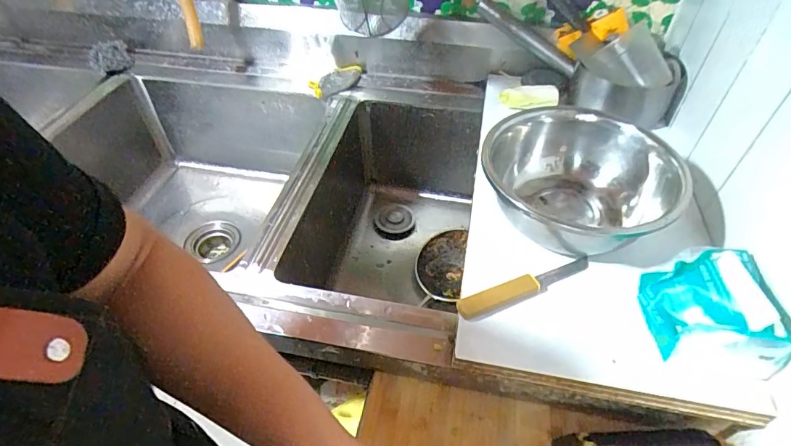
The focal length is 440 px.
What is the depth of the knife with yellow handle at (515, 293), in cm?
50.6
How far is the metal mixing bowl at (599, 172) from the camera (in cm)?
57.6
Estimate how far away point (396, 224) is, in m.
0.941
